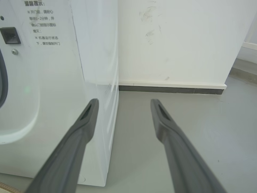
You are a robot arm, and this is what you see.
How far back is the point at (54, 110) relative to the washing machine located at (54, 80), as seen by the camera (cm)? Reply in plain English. Estimated 3.7 centimeters.
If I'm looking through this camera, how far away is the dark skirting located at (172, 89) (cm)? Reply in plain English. About 90.4 centimeters.
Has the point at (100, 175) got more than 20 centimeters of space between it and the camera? yes
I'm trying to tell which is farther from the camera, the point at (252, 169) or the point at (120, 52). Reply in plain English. The point at (120, 52) is the farther one.
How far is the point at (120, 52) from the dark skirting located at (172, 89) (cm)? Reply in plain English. I get 41.8 centimeters.
